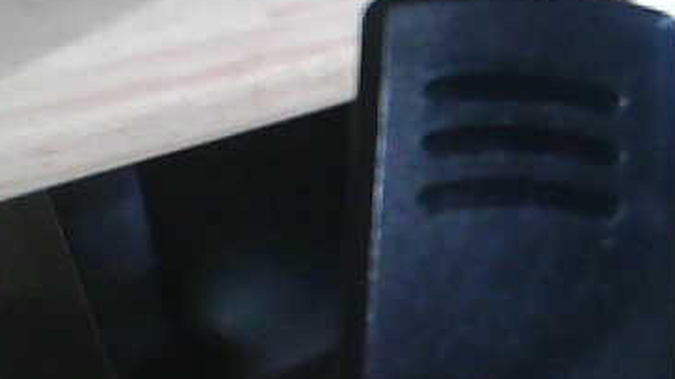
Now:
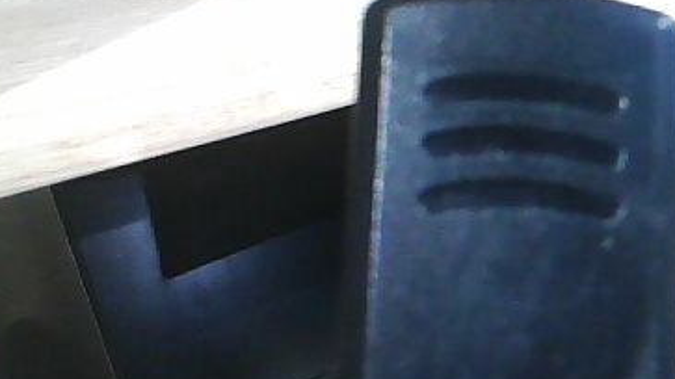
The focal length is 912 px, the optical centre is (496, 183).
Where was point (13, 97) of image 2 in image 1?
out of view
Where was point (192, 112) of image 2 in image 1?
[180, 113]
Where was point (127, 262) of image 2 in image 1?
[116, 242]
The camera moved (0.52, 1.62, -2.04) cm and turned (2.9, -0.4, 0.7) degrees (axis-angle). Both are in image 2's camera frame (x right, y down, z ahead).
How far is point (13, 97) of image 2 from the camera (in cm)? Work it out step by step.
In image 1: out of view, so can't triangulate
Estimated depth ≈ 27.9 cm
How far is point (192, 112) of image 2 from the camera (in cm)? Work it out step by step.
In image 1: (180, 113)
Lens distortion: small
With the camera's turn undone = (180, 113) rotated by (-2.9, 0.4, -0.7) degrees = (187, 163)
Disparity in y = 163 − 112 = 51 px
Pixels from centre = 163 − 183 = -20 px
Depth = (focal length × move down − pixels from centre × move ahead) ÷ disparity = (912 × 1.62 − (-20) × (-2.04)) ÷ 51 = (1477.44 − 40.8) ÷ 51 = 1436.64 ÷ 51 = 28.2 cm
